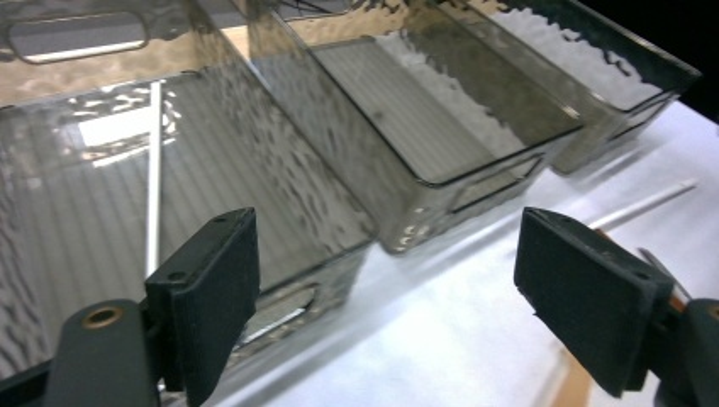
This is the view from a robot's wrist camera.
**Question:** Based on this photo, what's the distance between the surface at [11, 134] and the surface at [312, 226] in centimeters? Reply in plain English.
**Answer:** Measured in 3D, the distance from the surface at [11, 134] to the surface at [312, 226] is 22.3 centimetres.

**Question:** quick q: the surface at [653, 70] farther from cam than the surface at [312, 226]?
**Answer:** yes

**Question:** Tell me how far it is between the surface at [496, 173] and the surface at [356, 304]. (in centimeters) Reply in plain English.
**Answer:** The direct distance between the surface at [496, 173] and the surface at [356, 304] works out to 11.8 centimetres.

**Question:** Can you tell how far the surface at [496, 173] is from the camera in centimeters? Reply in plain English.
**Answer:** The surface at [496, 173] lies at roughly 22.9 centimetres from the camera.

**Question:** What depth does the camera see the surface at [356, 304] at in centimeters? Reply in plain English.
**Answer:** The surface at [356, 304] appears at a camera distance of 22.8 centimetres.

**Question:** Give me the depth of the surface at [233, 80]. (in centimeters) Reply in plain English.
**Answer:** Looking through the camera, the surface at [233, 80] is about 26.0 centimetres away.

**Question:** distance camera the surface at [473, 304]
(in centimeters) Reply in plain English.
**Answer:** From the lens, the surface at [473, 304] is about 24.2 centimetres away.

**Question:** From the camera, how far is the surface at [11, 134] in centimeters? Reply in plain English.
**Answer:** The distance from the camera to the surface at [11, 134] is 25.6 centimetres.

